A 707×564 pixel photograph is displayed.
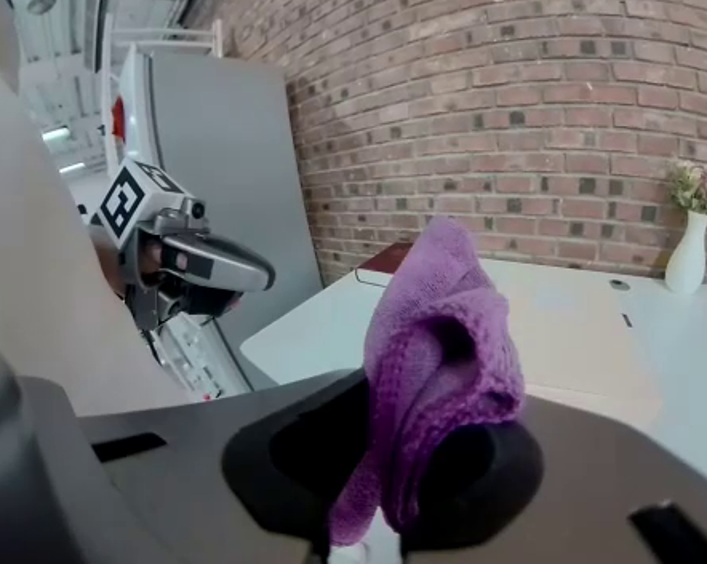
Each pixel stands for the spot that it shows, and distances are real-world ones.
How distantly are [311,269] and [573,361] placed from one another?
97.8 cm

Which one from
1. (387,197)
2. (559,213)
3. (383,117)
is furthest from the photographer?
(387,197)

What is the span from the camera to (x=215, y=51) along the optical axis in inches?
35.14

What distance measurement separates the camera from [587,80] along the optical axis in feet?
0.953

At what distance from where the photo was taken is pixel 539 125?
422 millimetres

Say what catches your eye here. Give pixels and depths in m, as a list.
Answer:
- purple cloth (435, 350): 0.084 m

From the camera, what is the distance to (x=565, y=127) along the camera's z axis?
0.385 meters

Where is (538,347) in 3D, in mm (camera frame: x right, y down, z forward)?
(313, 124, 347)

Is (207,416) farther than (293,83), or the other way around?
(293,83)

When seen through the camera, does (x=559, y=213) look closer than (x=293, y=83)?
Yes

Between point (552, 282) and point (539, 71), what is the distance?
54.7cm

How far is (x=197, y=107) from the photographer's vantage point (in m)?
0.579

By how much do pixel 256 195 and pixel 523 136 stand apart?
0.872 metres

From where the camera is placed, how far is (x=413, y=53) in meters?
0.514

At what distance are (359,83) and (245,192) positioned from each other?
547mm

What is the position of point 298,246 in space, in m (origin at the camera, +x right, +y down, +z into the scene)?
(-0.234, -0.145, 1.012)

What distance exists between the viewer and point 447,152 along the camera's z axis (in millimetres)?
610

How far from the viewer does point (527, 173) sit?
19.70 inches
